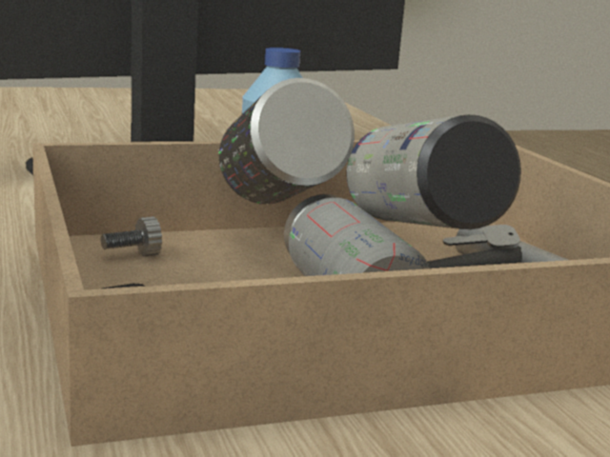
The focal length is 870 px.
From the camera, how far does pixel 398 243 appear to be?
51.6 cm

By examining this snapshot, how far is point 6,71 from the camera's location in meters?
0.744

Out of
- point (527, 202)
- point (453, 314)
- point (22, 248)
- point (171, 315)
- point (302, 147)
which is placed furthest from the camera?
point (527, 202)

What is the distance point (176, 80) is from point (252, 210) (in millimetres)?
173

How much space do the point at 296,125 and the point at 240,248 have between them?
12.6cm

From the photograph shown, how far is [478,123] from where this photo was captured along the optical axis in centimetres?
49.7

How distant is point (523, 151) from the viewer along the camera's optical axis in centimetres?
73.1

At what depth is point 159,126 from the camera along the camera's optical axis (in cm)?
81.1

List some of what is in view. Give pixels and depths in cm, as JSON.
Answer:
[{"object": "monitor", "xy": [126, 45], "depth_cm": 79.7}, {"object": "key", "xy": [489, 236], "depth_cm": 63.4}, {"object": "can", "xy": [437, 172], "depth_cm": 49.0}]

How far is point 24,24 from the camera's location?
741 millimetres

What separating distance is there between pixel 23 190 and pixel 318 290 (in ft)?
1.495

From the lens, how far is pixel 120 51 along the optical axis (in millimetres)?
796

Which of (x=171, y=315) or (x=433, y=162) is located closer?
(x=171, y=315)

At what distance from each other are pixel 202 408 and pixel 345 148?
240mm

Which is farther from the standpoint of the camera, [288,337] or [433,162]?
[433,162]

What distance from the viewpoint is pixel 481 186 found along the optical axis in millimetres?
499

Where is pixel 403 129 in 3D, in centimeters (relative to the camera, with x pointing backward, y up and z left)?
(-54.0, 6.1, -6.1)

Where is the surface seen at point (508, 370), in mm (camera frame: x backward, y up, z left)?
(-472, -77, -109)
